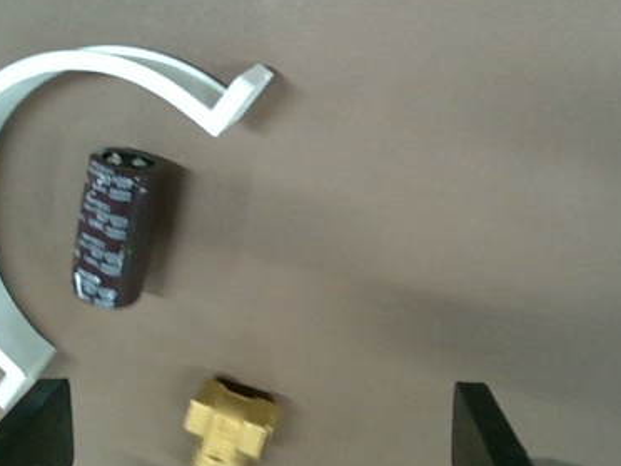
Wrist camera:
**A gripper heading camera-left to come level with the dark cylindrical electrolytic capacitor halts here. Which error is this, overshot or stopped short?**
Stopped short.

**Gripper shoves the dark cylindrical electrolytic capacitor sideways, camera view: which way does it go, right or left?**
Left.

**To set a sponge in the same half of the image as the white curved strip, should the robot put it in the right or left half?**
Left.

